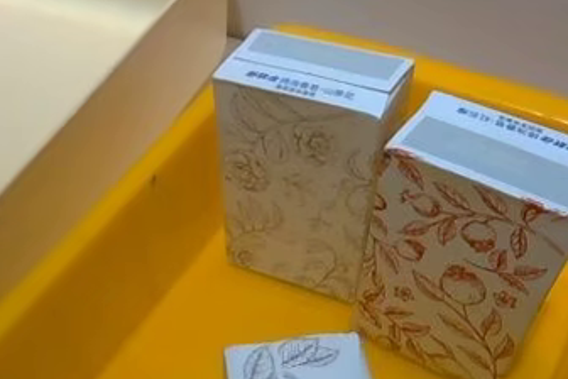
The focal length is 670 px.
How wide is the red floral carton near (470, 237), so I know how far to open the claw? 6.1 cm
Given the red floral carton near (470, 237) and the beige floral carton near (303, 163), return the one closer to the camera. The red floral carton
